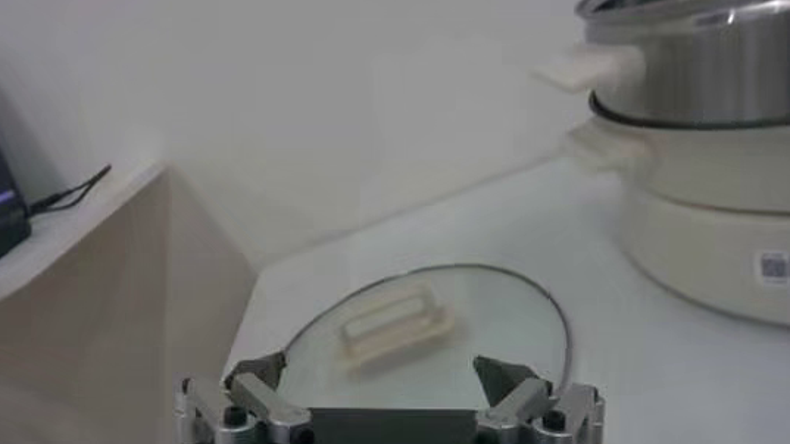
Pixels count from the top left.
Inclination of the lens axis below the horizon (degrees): 24
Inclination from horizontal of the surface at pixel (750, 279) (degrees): 89
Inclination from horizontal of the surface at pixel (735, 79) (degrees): 89
